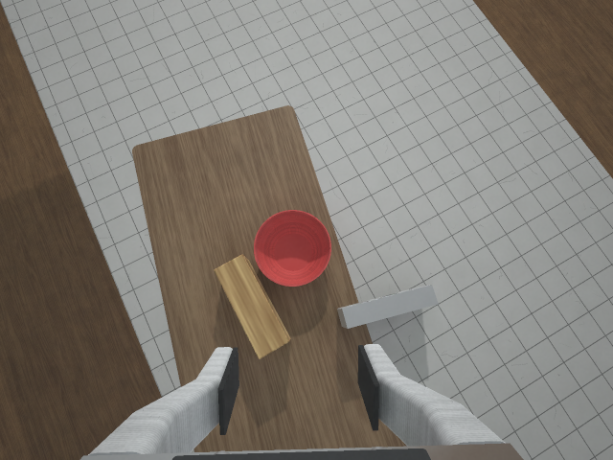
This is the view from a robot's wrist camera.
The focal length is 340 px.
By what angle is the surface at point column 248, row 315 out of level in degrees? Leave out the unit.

0

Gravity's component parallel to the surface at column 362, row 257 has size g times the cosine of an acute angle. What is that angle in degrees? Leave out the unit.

90

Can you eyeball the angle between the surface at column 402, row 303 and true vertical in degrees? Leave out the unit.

90

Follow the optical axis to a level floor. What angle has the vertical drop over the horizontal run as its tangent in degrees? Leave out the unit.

77

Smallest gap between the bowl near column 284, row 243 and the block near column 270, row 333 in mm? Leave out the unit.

7

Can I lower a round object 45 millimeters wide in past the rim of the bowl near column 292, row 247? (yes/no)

yes

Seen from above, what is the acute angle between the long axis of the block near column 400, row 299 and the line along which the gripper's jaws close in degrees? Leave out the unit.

13

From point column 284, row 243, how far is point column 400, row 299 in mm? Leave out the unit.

143

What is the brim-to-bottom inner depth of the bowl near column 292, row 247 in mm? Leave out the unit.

32

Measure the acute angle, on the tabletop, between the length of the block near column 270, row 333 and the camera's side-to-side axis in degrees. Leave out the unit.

60

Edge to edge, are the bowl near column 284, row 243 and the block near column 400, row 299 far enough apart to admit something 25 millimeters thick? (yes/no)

yes

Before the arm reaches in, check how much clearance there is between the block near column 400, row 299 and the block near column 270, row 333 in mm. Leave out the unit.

58

